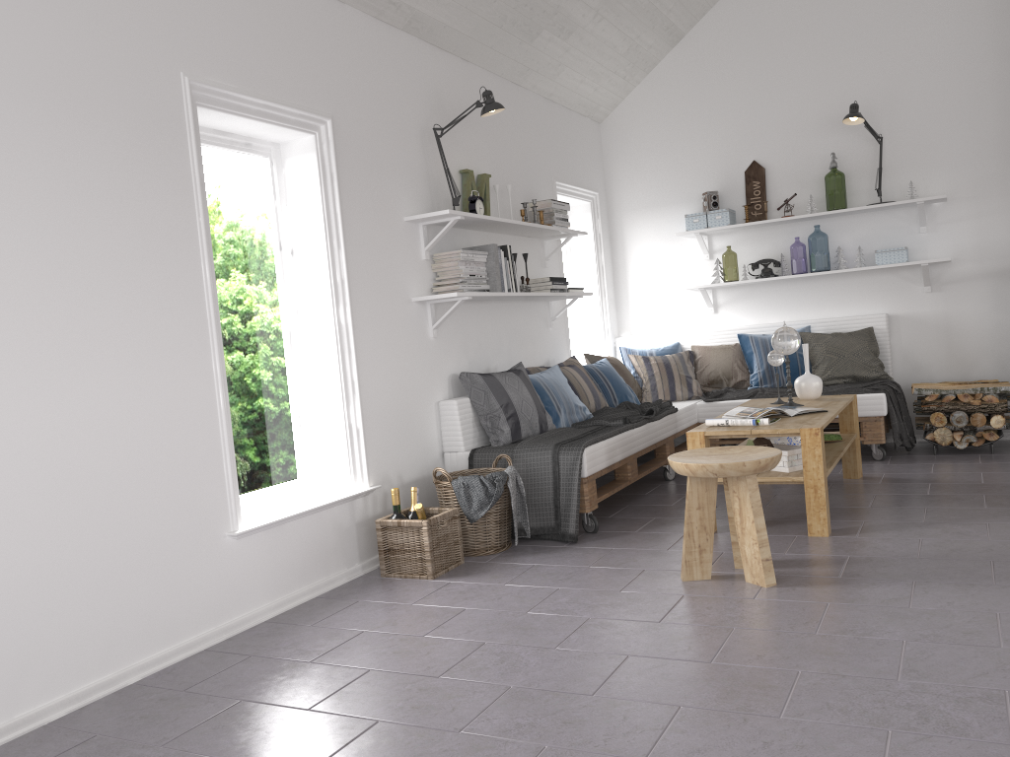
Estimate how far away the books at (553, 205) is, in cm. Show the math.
Edges: (531, 203), (569, 205)
Actual size ~ 25.1 cm
Size in pixels = sqrt((569 - 531)**2 + (205 - 203)**2) = 38 px
Focal length ~ 870 px
Distance from the camera = focal length * actual size / size in pixels = 870 * 25.1 / 38 = 574.7 cm
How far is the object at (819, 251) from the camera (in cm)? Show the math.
Edges: (815, 224), (820, 271)
Actual size ~ 33.4 cm
Size in pixels = sqrt((820 - 815)**2 + (271 - 224)**2) = 47 px
Distance from the camera = focal length * actual size / size in pixels = 870 * 33.4 / 47 = 618.3 cm
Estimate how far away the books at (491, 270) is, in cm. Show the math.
Edges: (490, 244), (490, 291)
Actual size ~ 26.3 cm
Size in pixels = 291 - 244 = 47 px
Distance from the camera = focal length * actual size / size in pixels = 870 * 26.3 / 47 = 486.8 cm
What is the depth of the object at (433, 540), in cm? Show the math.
Edges: (433, 507), (437, 573)
Actual size ~ 29.3 cm
Size in pixels = sqrt((437 - 433)**2 + (573 - 507)**2) = 66 px
Distance from the camera = focal length * actual size / size in pixels = 870 * 29.3 / 66 = 386.2 cm
